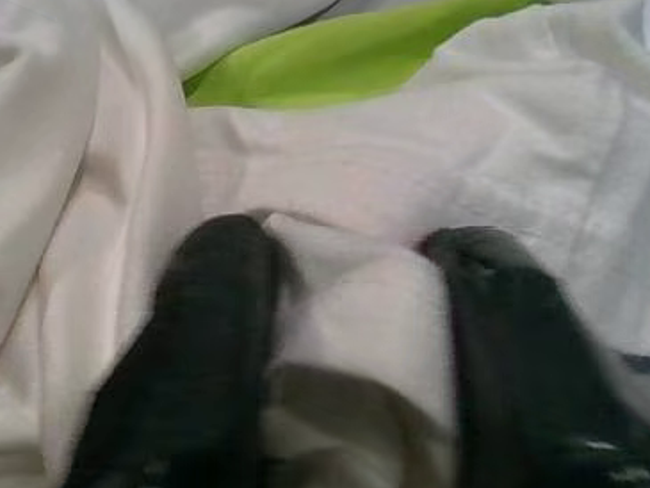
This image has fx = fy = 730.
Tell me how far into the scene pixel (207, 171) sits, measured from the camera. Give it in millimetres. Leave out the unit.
122

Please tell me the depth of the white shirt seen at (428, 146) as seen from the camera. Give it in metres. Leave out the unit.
0.113

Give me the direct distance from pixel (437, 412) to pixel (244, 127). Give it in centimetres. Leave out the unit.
7.1

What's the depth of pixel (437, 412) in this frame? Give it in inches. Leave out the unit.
2.9

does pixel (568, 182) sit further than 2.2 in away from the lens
Yes.

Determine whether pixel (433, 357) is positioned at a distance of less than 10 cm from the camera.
Yes.

